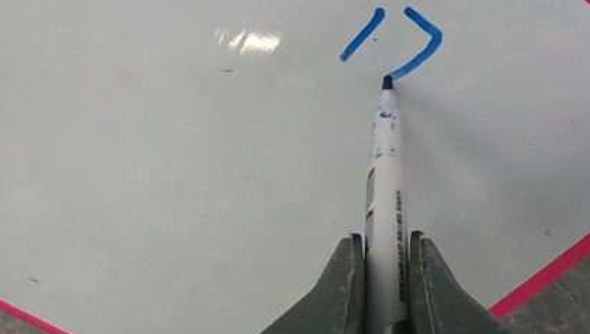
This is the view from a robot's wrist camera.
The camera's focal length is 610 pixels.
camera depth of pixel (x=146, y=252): 26.1 cm
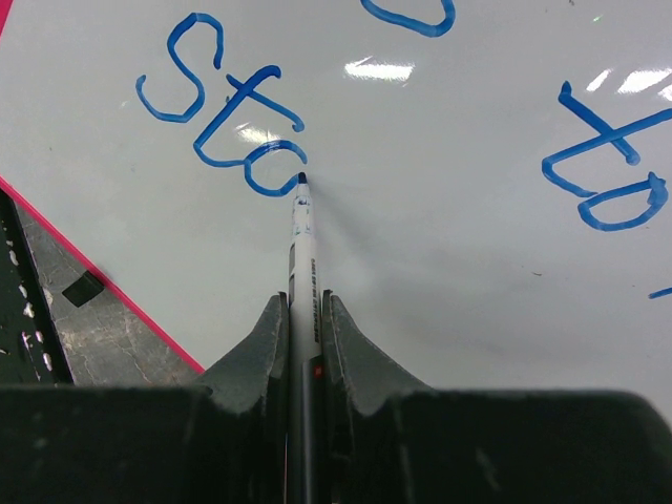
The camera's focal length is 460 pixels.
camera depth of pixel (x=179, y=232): 21.3 cm
